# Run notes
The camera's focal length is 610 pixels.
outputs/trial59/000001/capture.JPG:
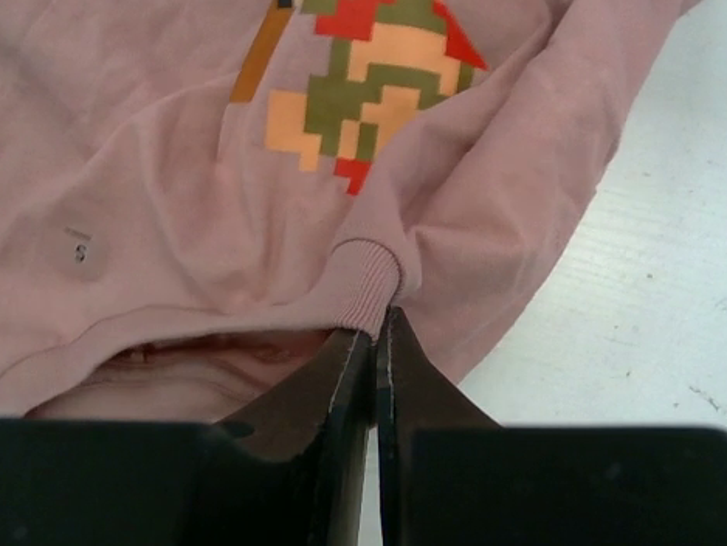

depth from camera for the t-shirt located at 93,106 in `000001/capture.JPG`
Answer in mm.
around 264 mm

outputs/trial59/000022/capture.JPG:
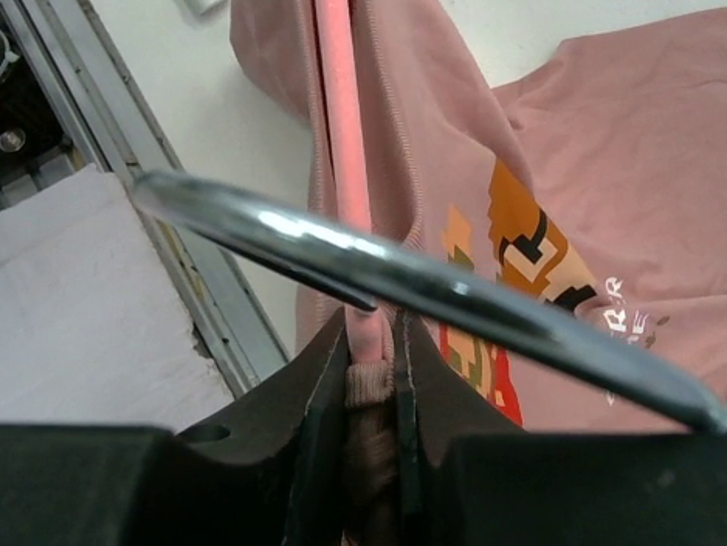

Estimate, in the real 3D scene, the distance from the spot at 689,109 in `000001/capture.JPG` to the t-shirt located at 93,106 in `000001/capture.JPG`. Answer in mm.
around 261 mm

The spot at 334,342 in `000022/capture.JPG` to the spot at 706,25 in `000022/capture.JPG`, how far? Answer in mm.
around 469 mm

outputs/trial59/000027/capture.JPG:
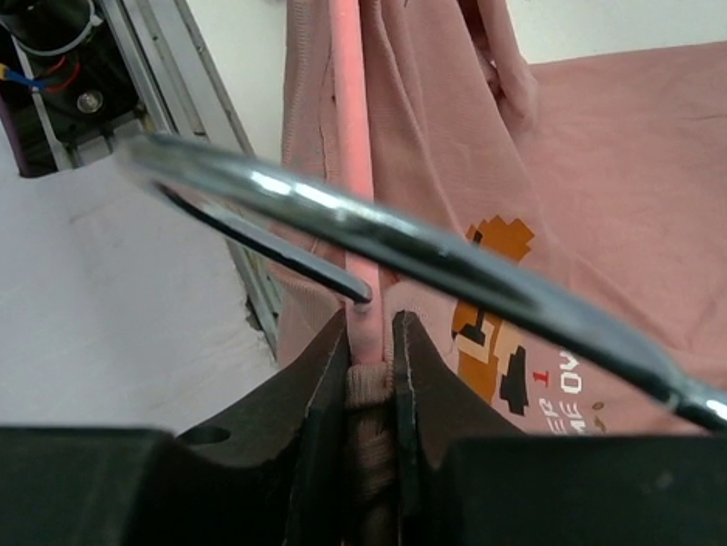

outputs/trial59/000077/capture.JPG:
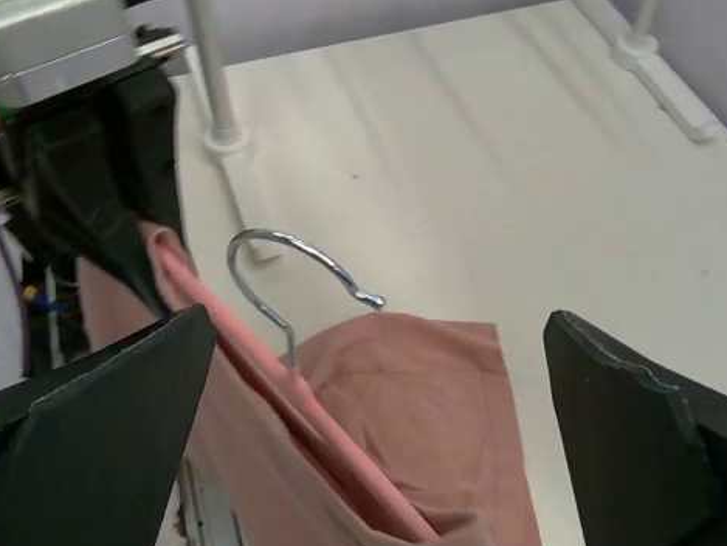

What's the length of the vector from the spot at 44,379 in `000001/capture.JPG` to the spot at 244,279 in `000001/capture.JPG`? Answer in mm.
around 88 mm

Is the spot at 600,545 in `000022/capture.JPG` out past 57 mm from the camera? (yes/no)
no

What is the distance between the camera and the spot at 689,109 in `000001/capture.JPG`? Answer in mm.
around 260 mm

